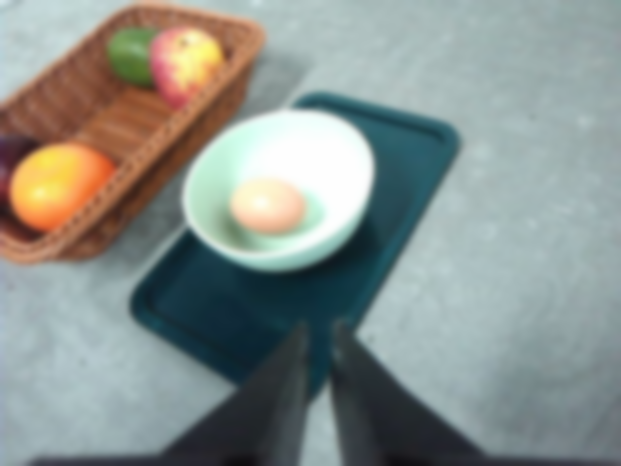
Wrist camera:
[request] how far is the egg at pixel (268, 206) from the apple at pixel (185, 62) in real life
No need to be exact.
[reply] 17 cm
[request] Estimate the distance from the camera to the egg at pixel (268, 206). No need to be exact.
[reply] 31 cm
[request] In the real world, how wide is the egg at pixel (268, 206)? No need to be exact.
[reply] 6 cm
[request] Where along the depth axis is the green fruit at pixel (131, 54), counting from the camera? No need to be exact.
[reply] 43 cm
